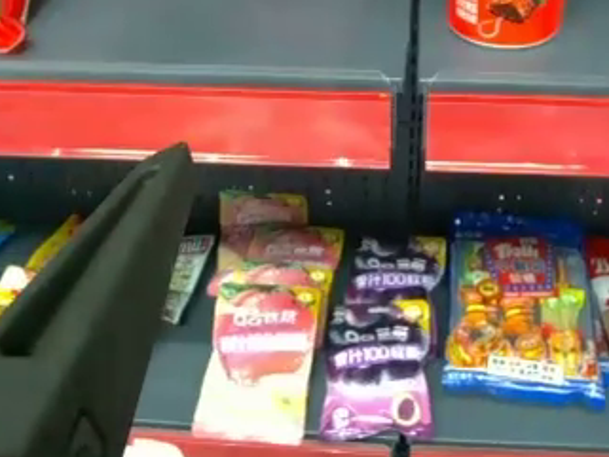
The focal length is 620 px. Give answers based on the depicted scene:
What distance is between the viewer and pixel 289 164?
1.061 feet

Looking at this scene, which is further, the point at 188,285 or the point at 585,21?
the point at 188,285

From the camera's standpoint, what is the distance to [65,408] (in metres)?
0.08

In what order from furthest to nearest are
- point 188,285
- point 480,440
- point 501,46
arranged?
point 188,285
point 480,440
point 501,46

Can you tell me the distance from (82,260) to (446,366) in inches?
21.96

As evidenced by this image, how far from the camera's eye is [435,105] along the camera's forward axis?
297mm

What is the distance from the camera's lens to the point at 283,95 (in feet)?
1.02

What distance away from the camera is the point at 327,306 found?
2.270 feet

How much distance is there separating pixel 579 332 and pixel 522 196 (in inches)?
7.33

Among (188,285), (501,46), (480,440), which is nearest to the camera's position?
(501,46)

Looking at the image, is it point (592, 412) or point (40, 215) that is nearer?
point (592, 412)

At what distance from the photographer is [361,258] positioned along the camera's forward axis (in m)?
0.74

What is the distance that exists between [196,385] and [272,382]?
86 millimetres

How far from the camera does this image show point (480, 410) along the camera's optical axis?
59.5 centimetres

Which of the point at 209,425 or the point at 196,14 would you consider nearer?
the point at 196,14

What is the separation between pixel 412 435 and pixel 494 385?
0.09 metres

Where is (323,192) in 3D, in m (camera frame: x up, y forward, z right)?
(0.044, 0.770, 0.029)

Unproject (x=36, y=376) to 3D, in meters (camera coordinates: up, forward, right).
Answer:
(-0.018, 0.079, -0.031)

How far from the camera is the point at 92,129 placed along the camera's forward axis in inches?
13.60

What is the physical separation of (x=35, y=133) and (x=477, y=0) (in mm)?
250

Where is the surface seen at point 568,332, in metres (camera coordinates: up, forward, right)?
(-0.110, 0.611, 0.276)

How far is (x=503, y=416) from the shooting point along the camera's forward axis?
58.9cm

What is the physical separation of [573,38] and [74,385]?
32.2 cm
